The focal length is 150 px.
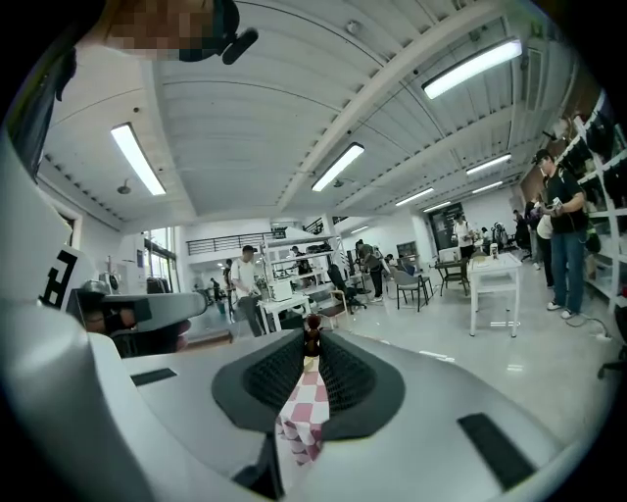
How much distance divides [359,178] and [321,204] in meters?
1.356

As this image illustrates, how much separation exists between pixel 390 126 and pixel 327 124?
96.9 centimetres

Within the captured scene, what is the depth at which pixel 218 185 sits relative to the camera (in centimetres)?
220.6

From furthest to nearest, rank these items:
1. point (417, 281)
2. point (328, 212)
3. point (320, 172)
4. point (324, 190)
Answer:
point (328, 212) → point (324, 190) → point (320, 172) → point (417, 281)

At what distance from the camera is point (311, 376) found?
0.548 metres

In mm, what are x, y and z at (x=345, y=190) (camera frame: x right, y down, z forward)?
(809, -1598, 3561)

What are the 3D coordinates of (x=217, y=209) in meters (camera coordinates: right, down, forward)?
(-2.143, -0.983, 2.900)

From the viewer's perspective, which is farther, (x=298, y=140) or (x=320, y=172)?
(x=320, y=172)

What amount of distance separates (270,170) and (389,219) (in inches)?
161.32

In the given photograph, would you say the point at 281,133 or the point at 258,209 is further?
the point at 258,209

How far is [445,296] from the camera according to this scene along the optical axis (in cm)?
234.5

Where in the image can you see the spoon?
[313,336]

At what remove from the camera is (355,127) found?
64.31 inches

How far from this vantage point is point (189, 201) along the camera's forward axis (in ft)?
6.590

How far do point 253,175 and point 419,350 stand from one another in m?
3.483

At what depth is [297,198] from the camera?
347.2 cm

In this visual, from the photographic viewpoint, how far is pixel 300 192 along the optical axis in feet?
10.582

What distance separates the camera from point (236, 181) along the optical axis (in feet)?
7.447
